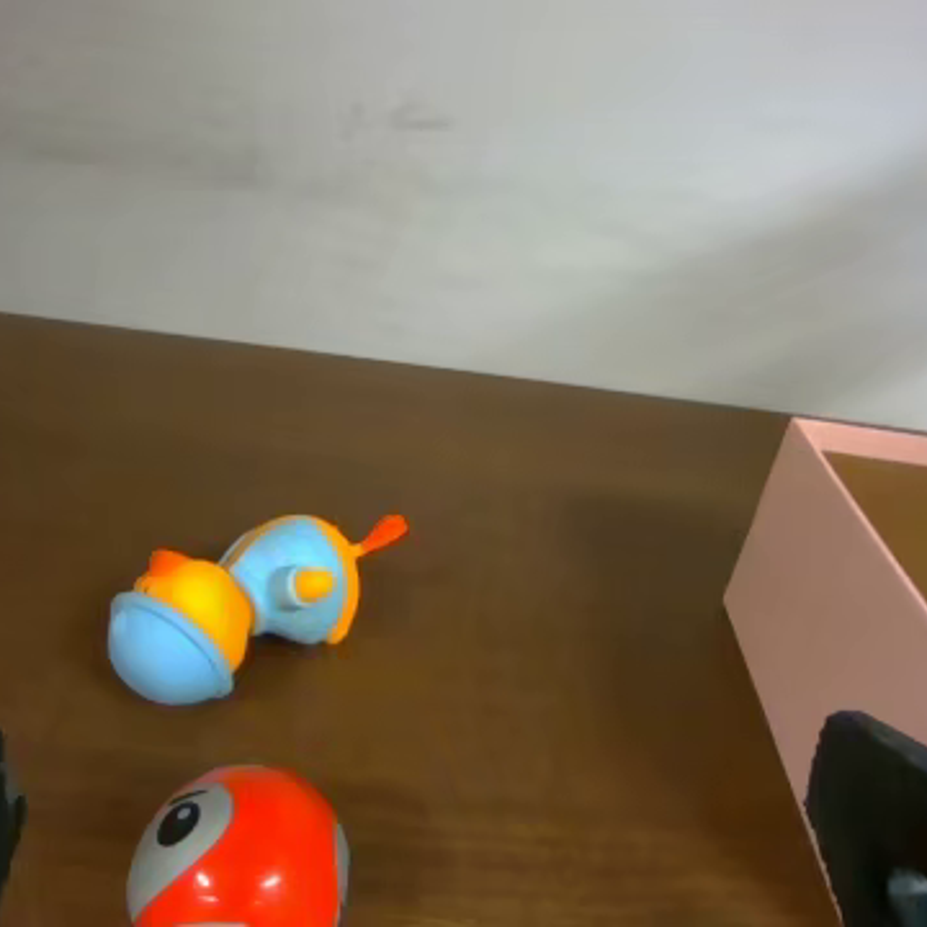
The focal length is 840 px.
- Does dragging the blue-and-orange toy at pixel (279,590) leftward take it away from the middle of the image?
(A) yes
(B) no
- A
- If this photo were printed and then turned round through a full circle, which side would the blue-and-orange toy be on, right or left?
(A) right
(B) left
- B
